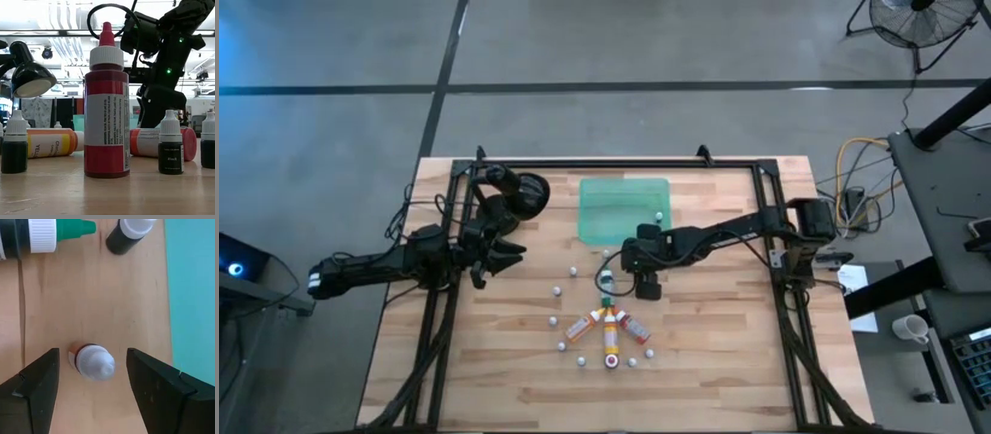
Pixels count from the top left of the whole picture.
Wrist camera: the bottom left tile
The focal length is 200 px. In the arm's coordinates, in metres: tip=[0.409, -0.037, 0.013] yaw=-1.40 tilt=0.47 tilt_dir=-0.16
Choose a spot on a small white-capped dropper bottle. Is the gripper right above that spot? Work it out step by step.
Small white-capped dropper bottle: at (91, 361)
Spot straight below the gripper: (98, 359)
Gap right in the image ≈ -0.006 m
Gap up in the image ≈ 0.000 m
Image right, in the arm's axes = (cos(yaw), sin(yaw)) = (cos(-1.40), sin(-1.40)) = (0.170, -0.985)
Image up, in the arm's axes = (-sin(yaw), cos(yaw)) = (0.985, 0.170)
Move = gap right × image right + gap up × image up = -0.006 × (0.170, -0.985) + 0.000 × (0.985, 0.170) = (-0.001, 0.006) m
New position = tip + move = (0.409, -0.037) + (-0.001, 0.006) = (0.408, -0.031) m
Distance to move = √((-0.001)² + 0.006²) = 0.006 m
Lined up (within 0.02 m)? 0.006 < 0.02, so yes
